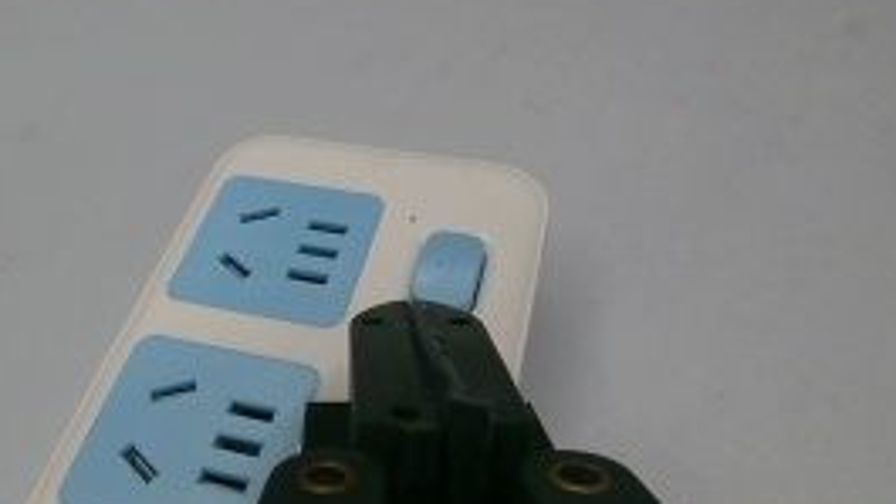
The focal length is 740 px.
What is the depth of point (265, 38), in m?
0.23
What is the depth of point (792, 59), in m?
0.20
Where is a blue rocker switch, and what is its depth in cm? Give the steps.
Pixel: (448, 265)
Edges: (418, 262), (481, 275)
Size in the image = sqrt((481 - 418)^2 + (275 - 262)^2) = 64 px
Physical size: about 1.2 cm
Distance = focal length * physical size / size in the image = 740 * 1.2 / 64 = 13.9 cm
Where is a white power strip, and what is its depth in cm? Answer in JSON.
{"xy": [512, 238], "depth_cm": 13.8}
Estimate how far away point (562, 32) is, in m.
0.22
